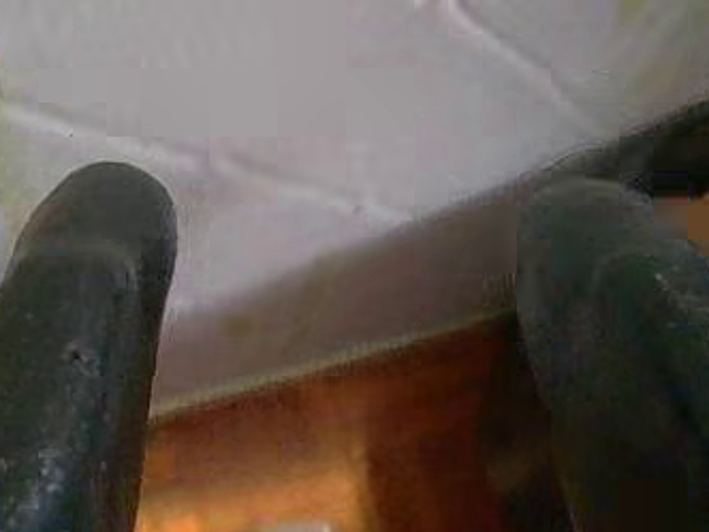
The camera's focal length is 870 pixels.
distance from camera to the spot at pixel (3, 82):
23.3 centimeters
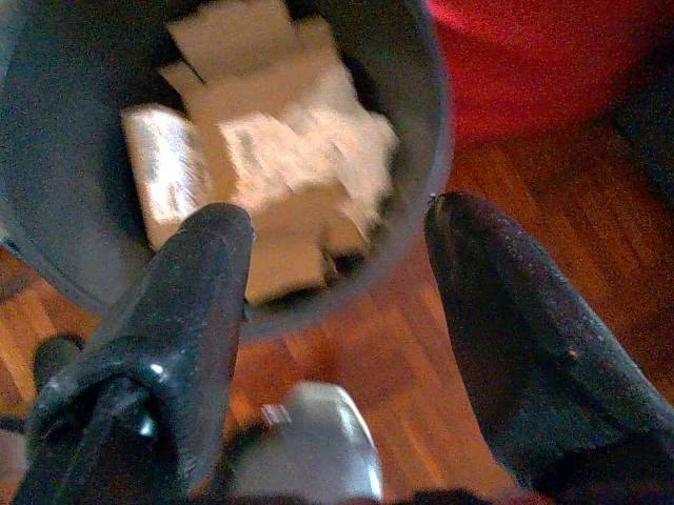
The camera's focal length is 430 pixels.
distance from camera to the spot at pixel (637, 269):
63.8 centimeters
